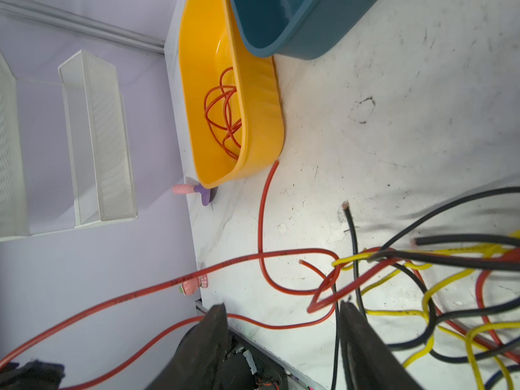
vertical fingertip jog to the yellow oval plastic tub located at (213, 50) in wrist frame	Up by 11.5 cm.
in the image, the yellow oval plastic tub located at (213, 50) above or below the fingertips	Above.
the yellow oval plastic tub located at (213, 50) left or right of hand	Left.
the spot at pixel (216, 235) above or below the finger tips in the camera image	Above.
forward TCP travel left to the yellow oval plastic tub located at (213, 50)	36.3 cm.
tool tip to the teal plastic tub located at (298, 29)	17.1 cm.
